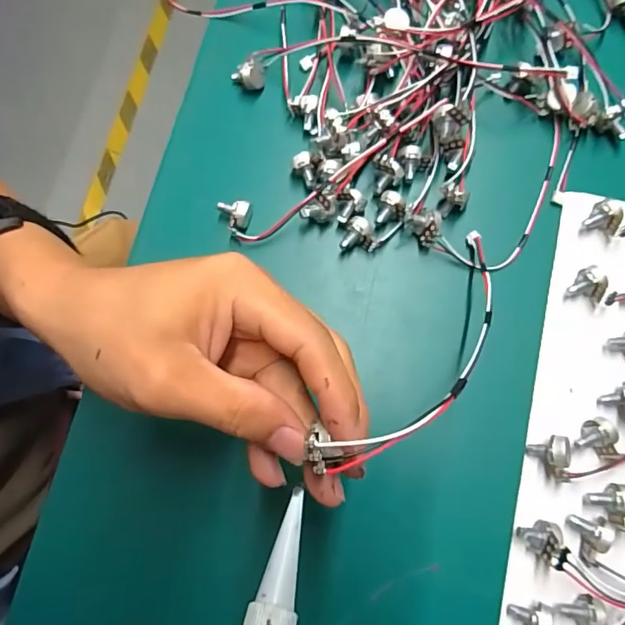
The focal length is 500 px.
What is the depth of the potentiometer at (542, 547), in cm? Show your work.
Edges: (517, 527), (563, 563)
Actual size ≈ 3.0 cm
Size in pixels = √((563 - 517)² + (563 - 527)²) = 58 px
Depth = focal length × actual size / size in pixels = 500 × 3.0 / 58 = 25.9 cm
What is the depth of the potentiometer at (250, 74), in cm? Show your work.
Edges: (250, 57), (250, 92)
Actual size ≈ 2.3 cm
Size in pixels = 92 - 57 = 35 px
Depth = focal length × actual size / size in pixels = 500 × 2.3 / 35 = 32.9 cm
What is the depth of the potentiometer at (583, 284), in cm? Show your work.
Edges: (566, 288), (607, 288)
Actual size ≈ 2.3 cm
Size in pixels = 607 - 566 = 41 px
Depth = focal length × actual size / size in pixels = 500 × 2.3 / 41 = 28.0 cm
